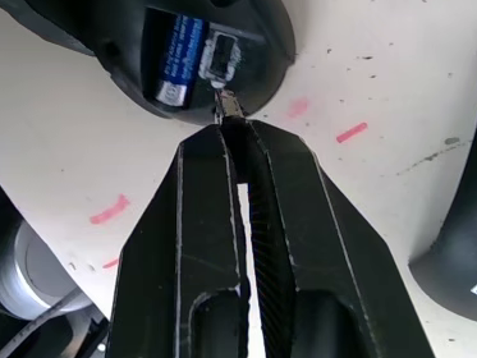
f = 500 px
The estimated width of the blue battery seen at (177, 59) is 1.1 cm.
A straight line from the blue battery seen at (177, 59) to the tiny receiver seen at (226, 102) would be 3.5 cm long.
